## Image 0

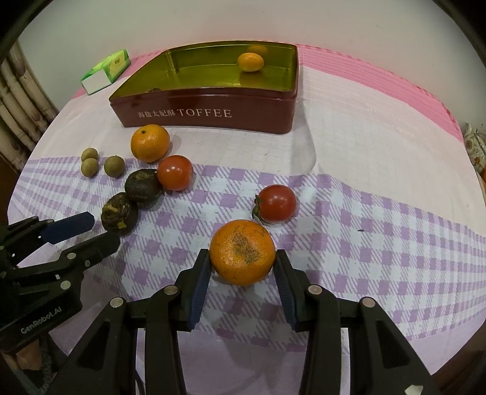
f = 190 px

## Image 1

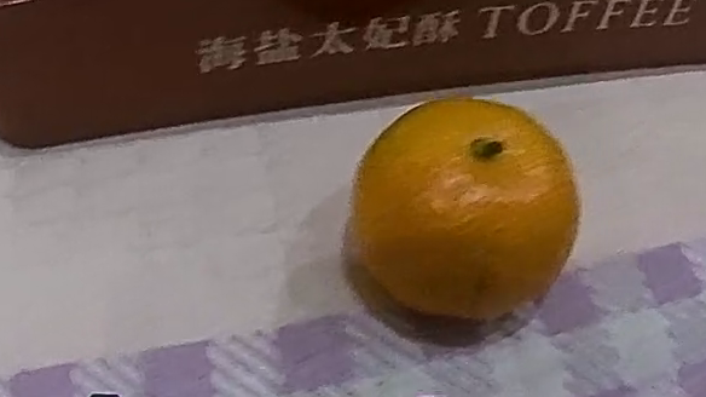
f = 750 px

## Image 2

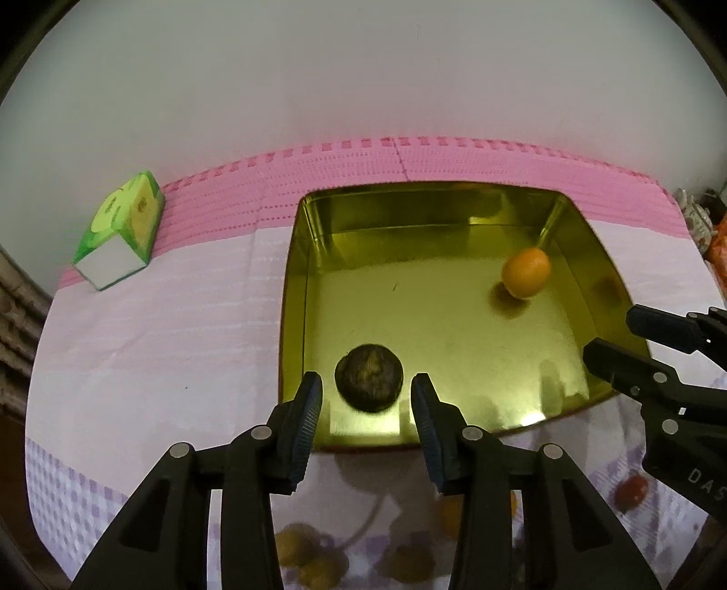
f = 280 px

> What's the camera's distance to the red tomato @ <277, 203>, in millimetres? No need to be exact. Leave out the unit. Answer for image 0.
124
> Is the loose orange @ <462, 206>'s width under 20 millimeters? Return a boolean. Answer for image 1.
false
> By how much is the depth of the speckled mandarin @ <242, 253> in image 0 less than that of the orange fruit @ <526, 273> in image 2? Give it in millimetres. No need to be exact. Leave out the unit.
65
